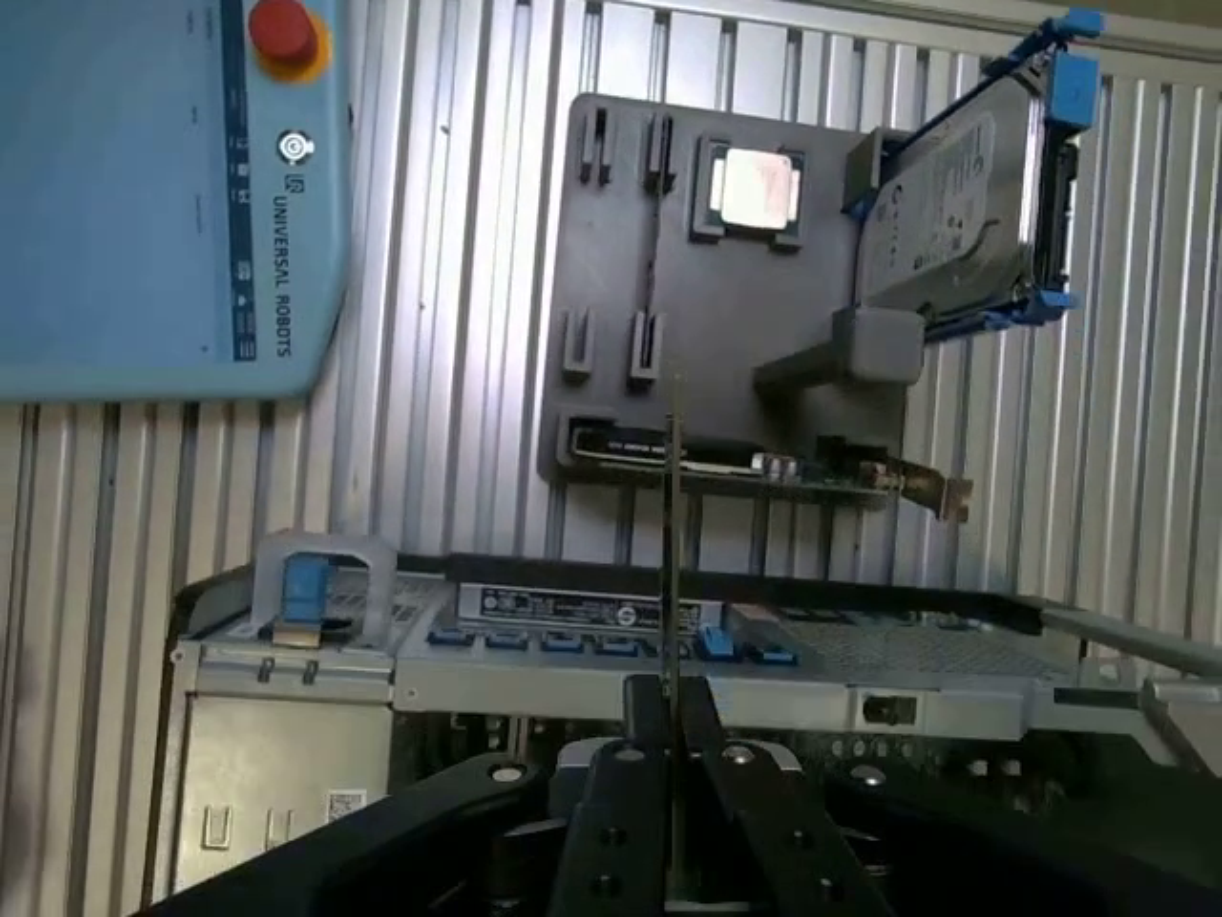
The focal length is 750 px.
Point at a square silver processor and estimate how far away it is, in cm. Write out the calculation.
Position in the image: (757, 186)
Endpoints: (710, 184), (799, 194)
Span in the image = √((799 - 710)² + (194 - 184)²) = 90 px
Physical span ≈ 5.1 cm
Depth = focal length × physical span / span in the image = 750 × 5.1 / 90 = 42.5 cm
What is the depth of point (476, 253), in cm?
41.7
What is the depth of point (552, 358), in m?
0.42
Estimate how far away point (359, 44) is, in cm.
40.9
